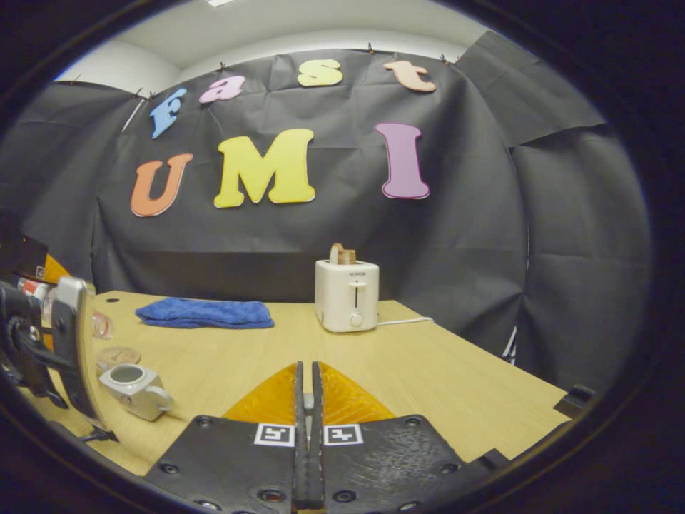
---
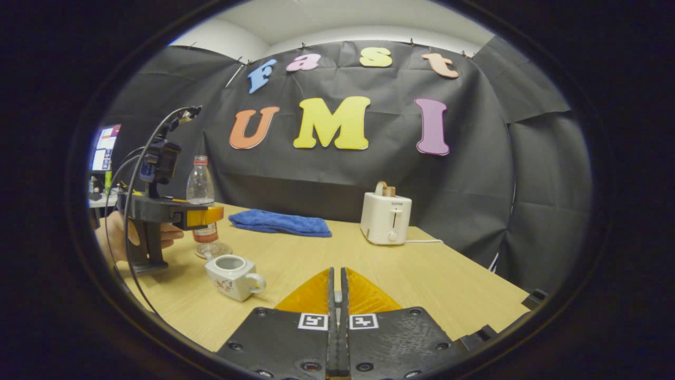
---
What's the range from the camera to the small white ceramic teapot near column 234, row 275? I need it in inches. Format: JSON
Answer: {"value_in": 7.0}
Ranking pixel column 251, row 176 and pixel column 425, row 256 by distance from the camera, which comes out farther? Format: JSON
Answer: {"value": "pixel column 251, row 176"}
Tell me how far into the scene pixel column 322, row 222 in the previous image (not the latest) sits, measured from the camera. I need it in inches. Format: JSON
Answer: {"value_in": 28.7}
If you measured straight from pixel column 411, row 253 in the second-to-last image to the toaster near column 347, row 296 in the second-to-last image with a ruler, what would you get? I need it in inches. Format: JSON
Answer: {"value_in": 14.2}
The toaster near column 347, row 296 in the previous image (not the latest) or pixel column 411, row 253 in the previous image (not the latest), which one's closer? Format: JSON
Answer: {"value": "toaster near column 347, row 296 in the previous image (not the latest)"}
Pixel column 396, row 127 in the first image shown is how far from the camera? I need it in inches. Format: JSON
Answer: {"value_in": 27.5}
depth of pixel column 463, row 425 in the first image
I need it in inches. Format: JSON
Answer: {"value_in": 6.6}
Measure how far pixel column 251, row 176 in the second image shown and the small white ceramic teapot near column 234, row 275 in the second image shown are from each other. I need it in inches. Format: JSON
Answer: {"value_in": 31.4}
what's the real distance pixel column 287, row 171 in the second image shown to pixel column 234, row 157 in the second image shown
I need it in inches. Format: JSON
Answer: {"value_in": 15.5}
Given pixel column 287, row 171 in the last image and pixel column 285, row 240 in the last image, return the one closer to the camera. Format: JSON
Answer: {"value": "pixel column 285, row 240 in the last image"}
